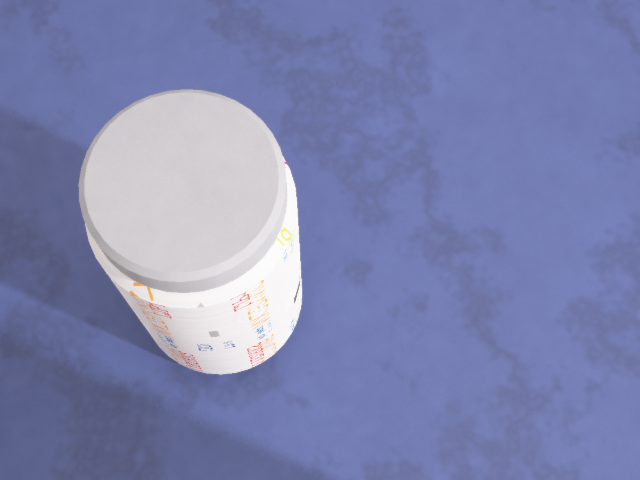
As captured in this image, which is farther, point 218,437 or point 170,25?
point 170,25

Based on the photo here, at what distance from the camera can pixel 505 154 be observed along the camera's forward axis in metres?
0.401

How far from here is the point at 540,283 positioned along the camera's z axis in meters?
0.383

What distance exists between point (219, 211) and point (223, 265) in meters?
0.015

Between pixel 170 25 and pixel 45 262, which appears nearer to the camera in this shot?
pixel 45 262

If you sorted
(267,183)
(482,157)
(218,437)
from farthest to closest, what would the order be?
(482,157) > (218,437) > (267,183)

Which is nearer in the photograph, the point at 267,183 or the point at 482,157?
the point at 267,183

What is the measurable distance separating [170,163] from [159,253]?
0.026 metres

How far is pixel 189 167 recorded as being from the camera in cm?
26.5

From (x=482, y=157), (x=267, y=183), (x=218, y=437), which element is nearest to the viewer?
(x=267, y=183)

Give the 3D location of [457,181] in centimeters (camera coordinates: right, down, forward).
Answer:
(5.7, -2.4, 39.7)

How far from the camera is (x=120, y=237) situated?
25.8 centimetres

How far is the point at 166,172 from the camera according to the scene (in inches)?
10.40

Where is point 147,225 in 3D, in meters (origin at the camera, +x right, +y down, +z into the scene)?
(-0.046, -0.004, 0.259)

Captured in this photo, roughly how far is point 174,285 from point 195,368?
0.352 ft

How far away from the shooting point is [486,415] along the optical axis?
1.200ft

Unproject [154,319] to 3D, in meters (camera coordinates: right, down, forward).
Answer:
(-0.051, 0.024, 0.297)

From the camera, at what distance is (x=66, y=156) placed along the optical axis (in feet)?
1.313

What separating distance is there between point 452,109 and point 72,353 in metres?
0.185

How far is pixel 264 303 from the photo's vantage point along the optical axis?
298mm

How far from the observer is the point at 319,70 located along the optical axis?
1.356 feet

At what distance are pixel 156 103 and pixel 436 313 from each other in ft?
0.514

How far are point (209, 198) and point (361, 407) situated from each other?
0.449 ft
